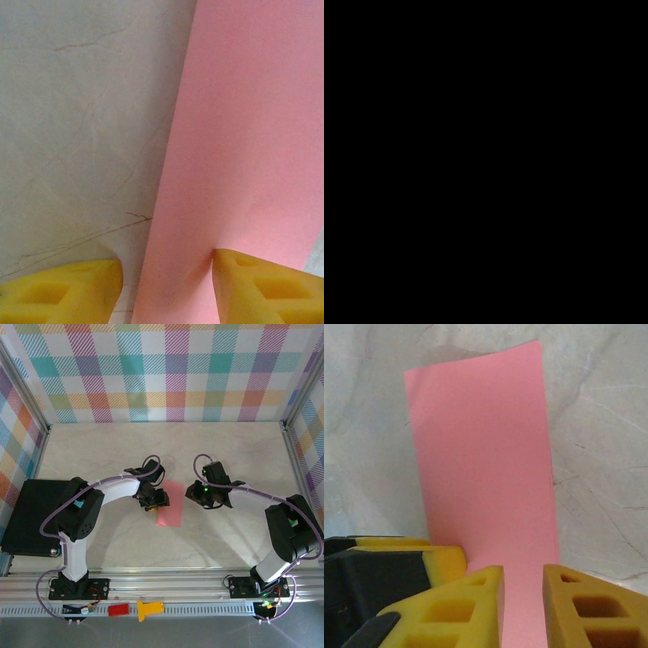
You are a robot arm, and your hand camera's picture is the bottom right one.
Distance the end effector must still advance to come level with the paper located at (485, 455)?
The paper located at (485, 455) is 0.087 metres ahead.

how far should the hand go to the side and up or down to be in front of the paper located at (485, 455)
Roughly 0.021 metres left and 0.007 metres up.

